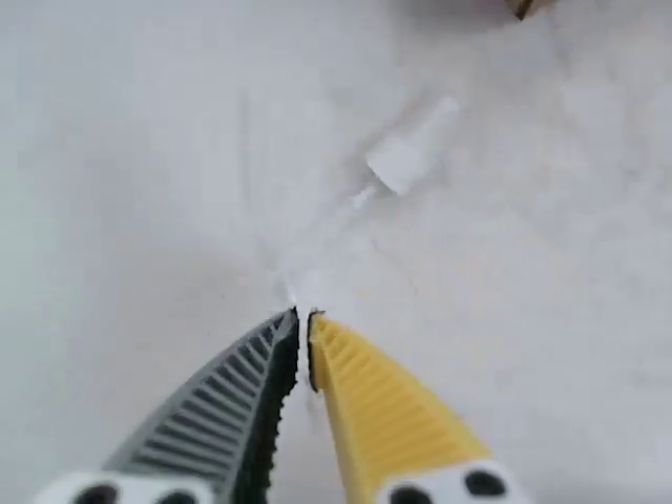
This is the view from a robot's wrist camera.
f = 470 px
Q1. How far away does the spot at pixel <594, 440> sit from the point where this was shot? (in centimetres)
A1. ~20.1 centimetres

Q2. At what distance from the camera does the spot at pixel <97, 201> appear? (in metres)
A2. ~0.255 metres

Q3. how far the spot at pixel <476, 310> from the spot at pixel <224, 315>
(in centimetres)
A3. ~12.4 centimetres

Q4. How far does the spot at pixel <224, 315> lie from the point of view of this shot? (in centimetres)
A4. ~24.3 centimetres

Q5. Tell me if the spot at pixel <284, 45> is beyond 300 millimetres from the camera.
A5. no

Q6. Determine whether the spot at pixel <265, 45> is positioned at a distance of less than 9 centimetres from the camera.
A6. no

